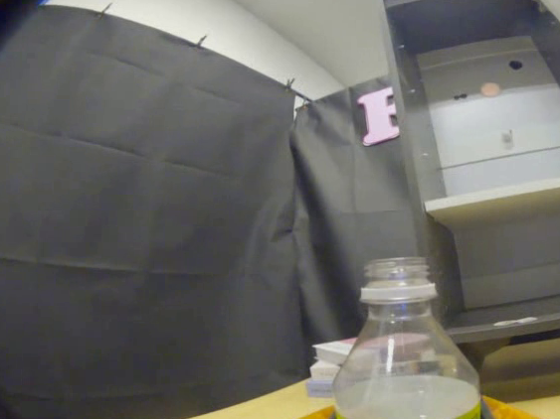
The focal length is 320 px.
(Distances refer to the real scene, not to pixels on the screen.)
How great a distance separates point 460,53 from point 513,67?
0.130m

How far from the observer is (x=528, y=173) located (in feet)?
1.405

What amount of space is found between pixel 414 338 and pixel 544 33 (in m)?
0.703

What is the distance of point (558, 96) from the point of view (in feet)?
1.346

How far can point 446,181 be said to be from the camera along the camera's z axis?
522mm

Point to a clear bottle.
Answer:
(409, 413)

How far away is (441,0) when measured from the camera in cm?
44.4

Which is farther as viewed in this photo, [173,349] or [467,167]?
[173,349]

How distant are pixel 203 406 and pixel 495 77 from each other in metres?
1.156

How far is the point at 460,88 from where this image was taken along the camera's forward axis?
54.4 cm

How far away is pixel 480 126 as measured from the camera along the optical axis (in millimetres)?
502

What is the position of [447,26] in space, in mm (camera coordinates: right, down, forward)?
(307, -474, 522)

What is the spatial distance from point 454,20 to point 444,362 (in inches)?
28.58

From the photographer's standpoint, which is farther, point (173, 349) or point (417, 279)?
point (173, 349)

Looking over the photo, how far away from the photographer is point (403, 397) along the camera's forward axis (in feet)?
0.272

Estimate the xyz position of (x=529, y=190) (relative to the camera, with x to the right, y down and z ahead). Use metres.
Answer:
(0.243, -0.029, 0.245)

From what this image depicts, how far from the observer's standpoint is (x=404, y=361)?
0.300 feet

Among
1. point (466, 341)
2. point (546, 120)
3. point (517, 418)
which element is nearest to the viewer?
point (517, 418)

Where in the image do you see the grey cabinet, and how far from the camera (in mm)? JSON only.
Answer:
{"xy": [533, 196], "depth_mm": 259}
